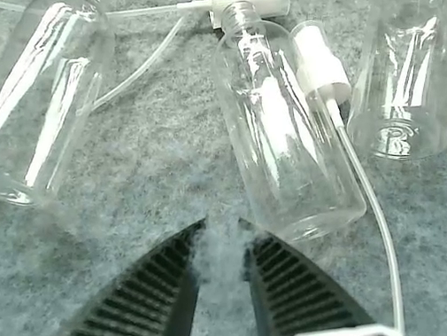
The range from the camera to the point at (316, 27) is 7.9 in.
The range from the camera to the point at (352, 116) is 7.2 in.
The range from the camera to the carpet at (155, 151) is 7.4 in.
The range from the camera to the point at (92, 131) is 7.6 in.
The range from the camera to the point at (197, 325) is 6.2 in.
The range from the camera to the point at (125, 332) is 3.5 in.
